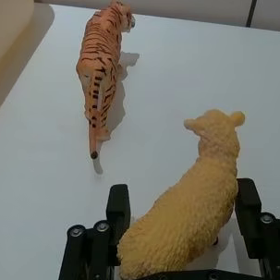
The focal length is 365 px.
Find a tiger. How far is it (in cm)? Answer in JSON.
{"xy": [102, 63], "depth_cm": 21.2}
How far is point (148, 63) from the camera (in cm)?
30.6
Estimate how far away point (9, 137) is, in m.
0.226
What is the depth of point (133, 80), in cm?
28.6
